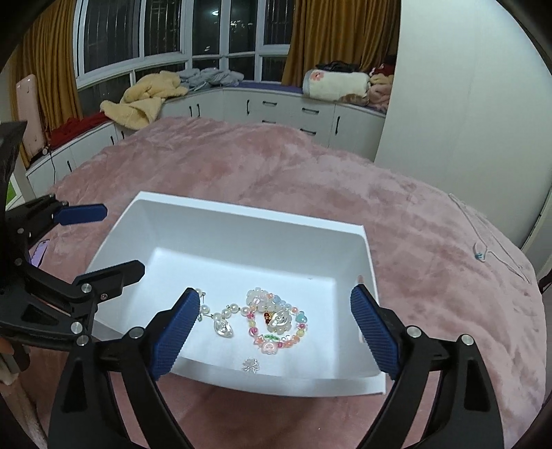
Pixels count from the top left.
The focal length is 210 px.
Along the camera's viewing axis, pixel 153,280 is 260 mm out.
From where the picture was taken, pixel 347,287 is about 247 mm away.
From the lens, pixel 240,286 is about 276 mm away.
